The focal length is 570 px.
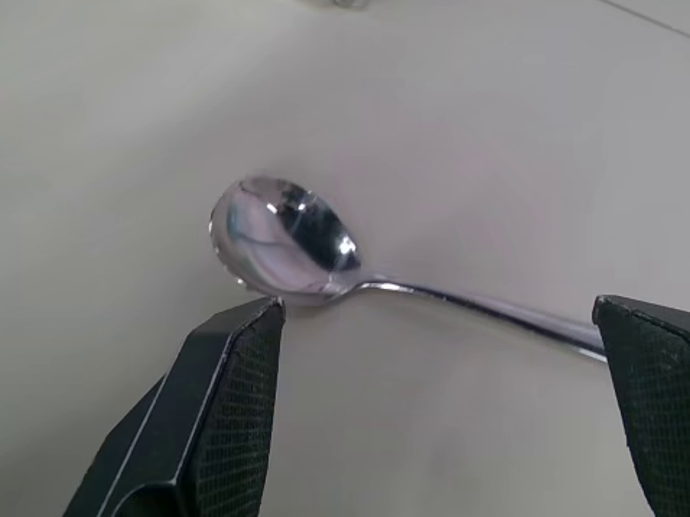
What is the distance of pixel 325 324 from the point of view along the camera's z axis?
6.75 inches

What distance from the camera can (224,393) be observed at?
69 mm

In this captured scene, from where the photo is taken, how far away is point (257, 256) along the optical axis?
0.179 m

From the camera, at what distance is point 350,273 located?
0.598ft

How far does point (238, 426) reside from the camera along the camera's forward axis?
0.237ft

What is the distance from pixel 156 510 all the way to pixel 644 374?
6.9 cm

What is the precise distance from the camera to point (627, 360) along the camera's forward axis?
8.9 centimetres

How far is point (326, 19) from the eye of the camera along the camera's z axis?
0.276 meters

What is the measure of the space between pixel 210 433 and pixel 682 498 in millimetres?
60

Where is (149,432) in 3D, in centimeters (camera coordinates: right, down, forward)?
(-2.2, 1.9, 6.3)

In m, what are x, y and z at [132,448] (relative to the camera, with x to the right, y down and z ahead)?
(-0.023, 0.021, 0.061)

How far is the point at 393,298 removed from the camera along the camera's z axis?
0.180 meters

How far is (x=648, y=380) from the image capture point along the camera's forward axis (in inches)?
3.20

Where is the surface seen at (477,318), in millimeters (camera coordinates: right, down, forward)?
(41, 19, 175)
